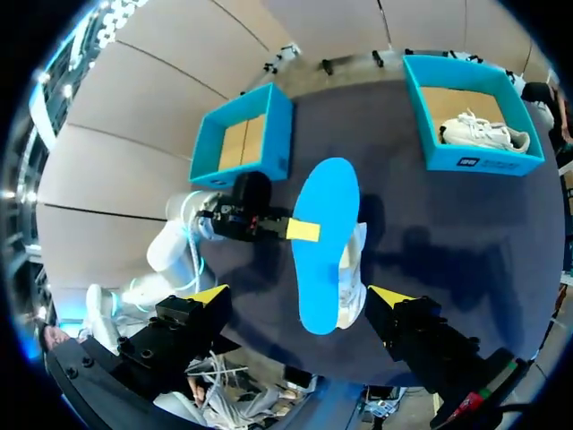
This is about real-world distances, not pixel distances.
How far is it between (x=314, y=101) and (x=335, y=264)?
580mm

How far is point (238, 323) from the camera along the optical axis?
0.633m

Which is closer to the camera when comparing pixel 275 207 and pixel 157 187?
pixel 275 207

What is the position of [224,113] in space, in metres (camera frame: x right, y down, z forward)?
(-0.301, -0.431, 0.629)

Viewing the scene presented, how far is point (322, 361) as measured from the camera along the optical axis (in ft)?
1.543

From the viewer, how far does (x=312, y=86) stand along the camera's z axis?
1490 mm

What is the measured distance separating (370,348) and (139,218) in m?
1.665

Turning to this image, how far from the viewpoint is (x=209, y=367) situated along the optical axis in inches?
66.98

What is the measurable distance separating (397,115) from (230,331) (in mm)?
985

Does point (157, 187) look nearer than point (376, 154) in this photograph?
No

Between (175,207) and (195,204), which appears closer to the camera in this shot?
(195,204)

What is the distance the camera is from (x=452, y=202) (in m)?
0.360

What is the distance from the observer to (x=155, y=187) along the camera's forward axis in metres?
1.279

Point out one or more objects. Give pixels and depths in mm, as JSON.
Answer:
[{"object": "insole", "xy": [324, 242], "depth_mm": 237}]

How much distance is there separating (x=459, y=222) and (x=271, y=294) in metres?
0.591

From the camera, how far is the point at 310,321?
0.260 metres

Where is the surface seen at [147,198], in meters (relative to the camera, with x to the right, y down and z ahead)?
(-1.264, -0.184, 1.191)

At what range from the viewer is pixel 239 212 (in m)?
0.245
